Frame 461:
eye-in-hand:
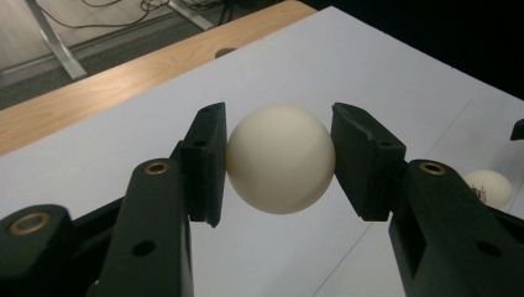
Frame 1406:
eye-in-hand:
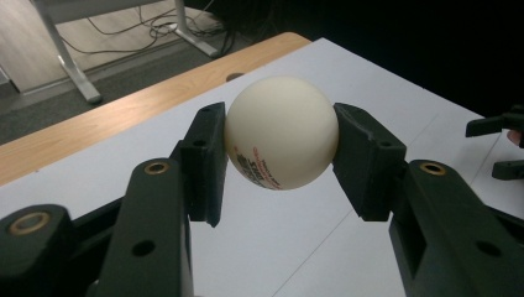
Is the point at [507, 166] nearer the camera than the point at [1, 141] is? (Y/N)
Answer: Y
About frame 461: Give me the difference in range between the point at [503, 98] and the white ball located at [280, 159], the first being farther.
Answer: roughly 30.0 centimeters
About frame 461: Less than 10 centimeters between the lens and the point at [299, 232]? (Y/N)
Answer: N
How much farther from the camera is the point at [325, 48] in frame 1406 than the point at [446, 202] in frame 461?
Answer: 54.0 centimeters
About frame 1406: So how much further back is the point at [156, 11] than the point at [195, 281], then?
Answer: roughly 201.5 centimeters
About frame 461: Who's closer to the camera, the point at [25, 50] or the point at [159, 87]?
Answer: the point at [159, 87]
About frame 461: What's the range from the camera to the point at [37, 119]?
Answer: roughly 33.4 centimeters
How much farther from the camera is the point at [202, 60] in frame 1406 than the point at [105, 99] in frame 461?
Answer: 146.4 centimeters
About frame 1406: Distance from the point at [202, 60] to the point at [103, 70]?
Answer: roughly 61.6 centimeters
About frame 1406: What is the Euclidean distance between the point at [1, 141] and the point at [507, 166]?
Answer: roughly 173.7 centimeters
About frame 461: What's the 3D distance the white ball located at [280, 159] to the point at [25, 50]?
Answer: roughly 197.6 centimeters
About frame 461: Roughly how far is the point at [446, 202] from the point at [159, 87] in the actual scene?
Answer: roughly 35.3 centimeters
